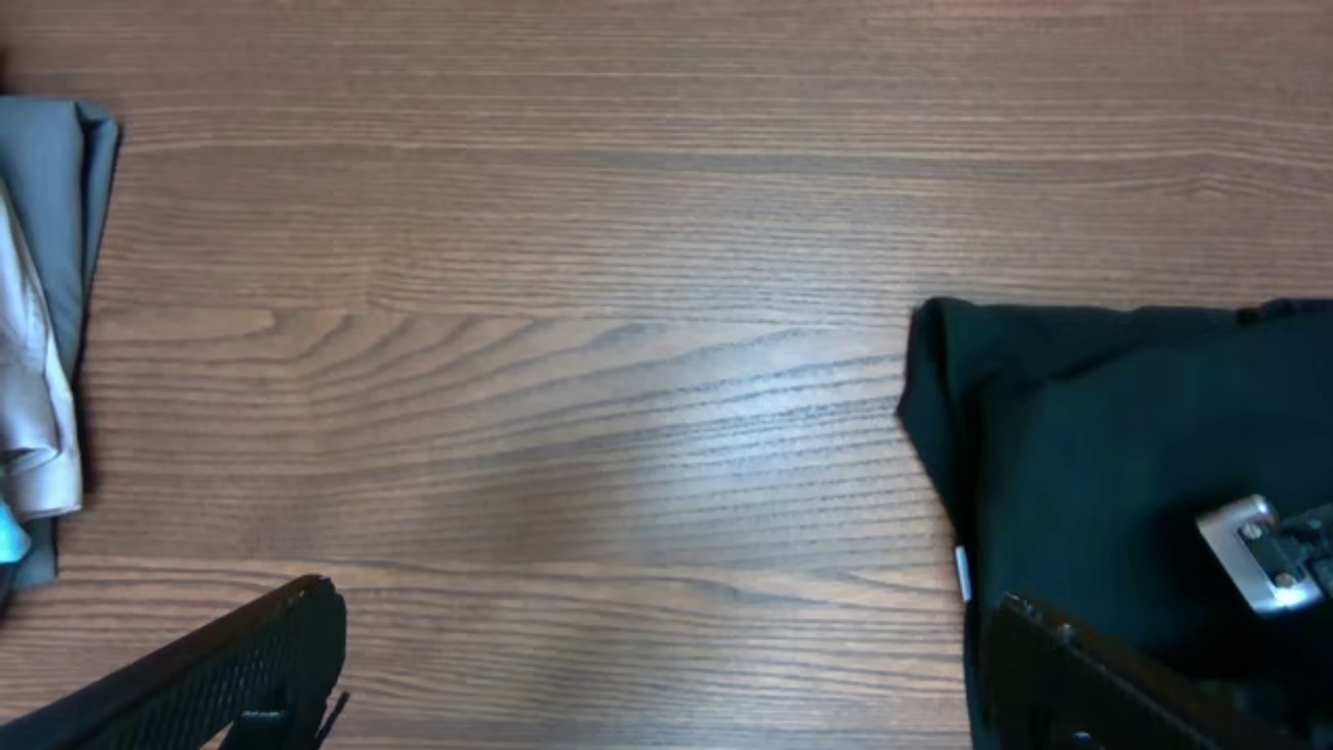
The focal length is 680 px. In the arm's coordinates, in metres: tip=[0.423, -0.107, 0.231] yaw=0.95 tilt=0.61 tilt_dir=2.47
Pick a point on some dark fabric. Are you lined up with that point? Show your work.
Dark fabric: pixel (1098, 419)
Spot straight below the gripper: (648, 521)
Error right in the picture: about 0.213 m
Error up in the picture: about 0.050 m
Picture right, in the arm's axes = (cos(yaw), sin(yaw)) = (cos(0.95), sin(0.95)) = (0.582, 0.813)
Picture up, in the arm's axes = (-sin(yaw), cos(yaw)) = (-0.813, 0.582)
Move = error right * picture right + error up * picture up = 0.213 * (0.582, 0.813) + 0.050 * (-0.813, 0.582) = (0.083, 0.202) m
Goal = tip + move = (0.423, -0.107) + (0.083, 0.202) = (0.506, 0.095) m
Distance to move = sqrt(0.083^2 + 0.202^2) = 0.218 m
Lined up (within 0.02 m)? 0.218 >= 0.02, so no
